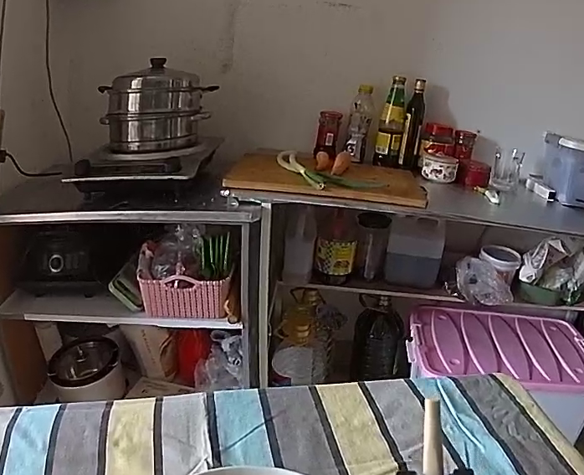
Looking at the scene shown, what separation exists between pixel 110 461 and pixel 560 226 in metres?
1.065

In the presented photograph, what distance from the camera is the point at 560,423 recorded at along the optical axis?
1.177m

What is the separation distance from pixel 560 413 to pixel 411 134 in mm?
875

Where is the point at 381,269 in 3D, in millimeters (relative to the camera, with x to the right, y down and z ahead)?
(259, 92, 1470)

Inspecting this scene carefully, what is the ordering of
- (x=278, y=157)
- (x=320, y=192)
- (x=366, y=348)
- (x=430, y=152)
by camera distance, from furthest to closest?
(x=366, y=348), (x=430, y=152), (x=278, y=157), (x=320, y=192)

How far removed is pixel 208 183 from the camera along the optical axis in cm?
126.5

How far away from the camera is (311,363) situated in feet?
4.688

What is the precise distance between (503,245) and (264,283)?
80.6 cm

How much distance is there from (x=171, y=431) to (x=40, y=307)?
97.2cm

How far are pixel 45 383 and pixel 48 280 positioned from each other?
35.1 centimetres

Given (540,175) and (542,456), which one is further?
(540,175)

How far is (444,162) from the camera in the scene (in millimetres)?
1315

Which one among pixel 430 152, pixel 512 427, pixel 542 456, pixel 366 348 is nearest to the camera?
pixel 542 456

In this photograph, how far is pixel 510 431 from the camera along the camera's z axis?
17.09 inches

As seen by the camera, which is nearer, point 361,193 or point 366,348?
point 361,193

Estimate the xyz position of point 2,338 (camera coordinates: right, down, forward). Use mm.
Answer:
(-806, 212, 1229)

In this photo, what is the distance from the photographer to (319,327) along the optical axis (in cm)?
148.3

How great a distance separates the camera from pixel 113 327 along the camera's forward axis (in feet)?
4.721

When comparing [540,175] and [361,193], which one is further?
[540,175]

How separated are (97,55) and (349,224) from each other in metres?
0.936

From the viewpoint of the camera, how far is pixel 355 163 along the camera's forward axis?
4.419ft

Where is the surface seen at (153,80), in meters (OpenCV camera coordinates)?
(-0.341, -0.378, 1.160)

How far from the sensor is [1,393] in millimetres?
1234
